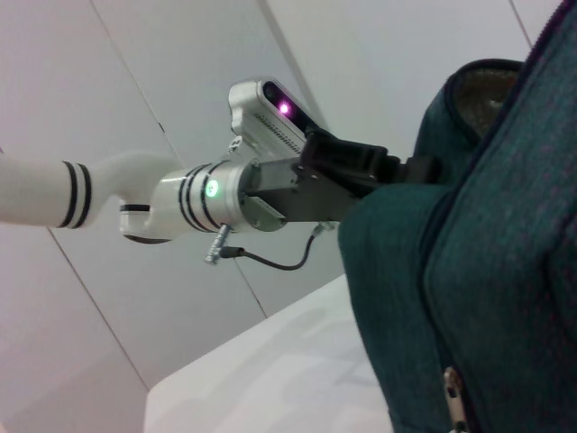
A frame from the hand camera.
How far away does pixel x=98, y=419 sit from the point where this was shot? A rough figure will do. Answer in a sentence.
That's 4 ft.
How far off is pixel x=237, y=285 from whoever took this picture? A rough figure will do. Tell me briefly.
Around 4 ft.
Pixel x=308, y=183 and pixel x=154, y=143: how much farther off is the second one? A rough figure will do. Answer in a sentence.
Depth difference is 4 ft.
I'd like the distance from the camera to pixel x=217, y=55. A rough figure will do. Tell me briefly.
4 ft or so.
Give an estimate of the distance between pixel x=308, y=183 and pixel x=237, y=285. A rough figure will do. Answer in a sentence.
I'd say 4 ft.
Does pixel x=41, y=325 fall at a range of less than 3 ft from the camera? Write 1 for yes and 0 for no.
0
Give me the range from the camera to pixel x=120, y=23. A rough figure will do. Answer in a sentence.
It's roughly 4 ft from the lens.
